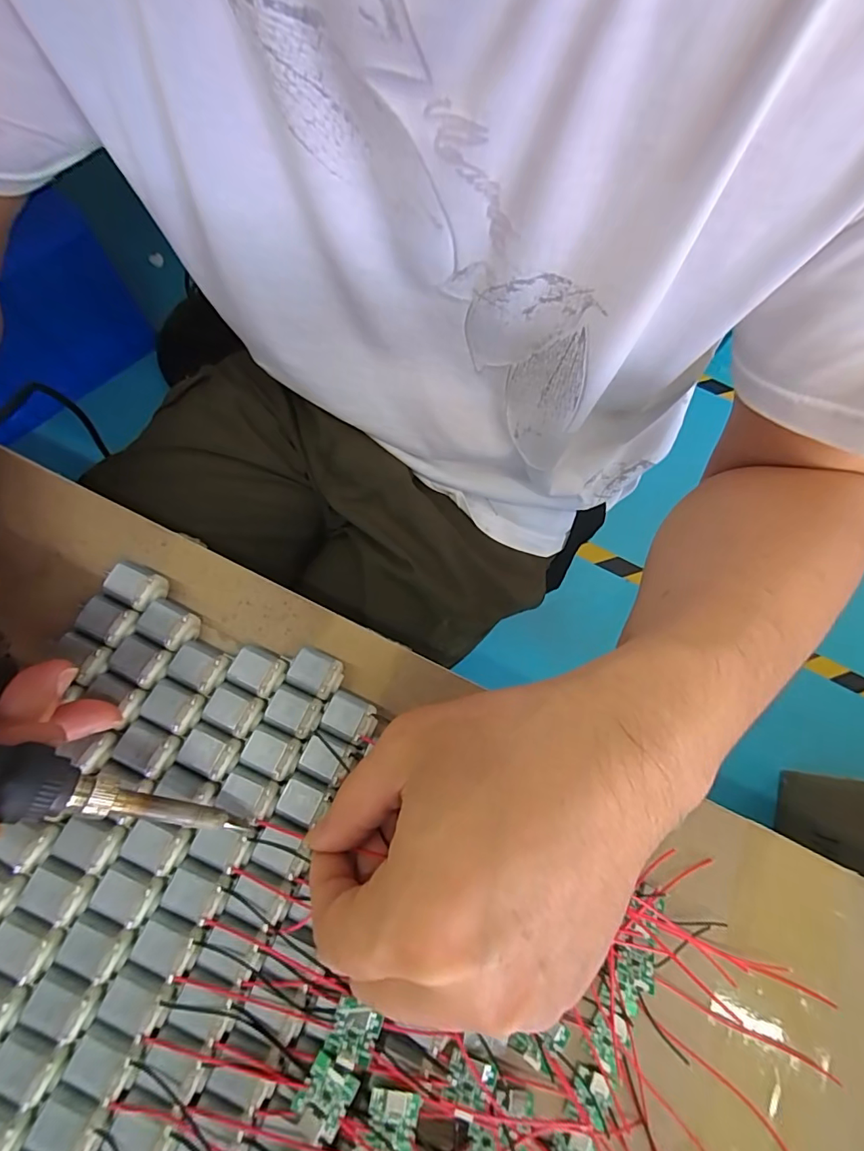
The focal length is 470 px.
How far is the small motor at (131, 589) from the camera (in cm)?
22.9
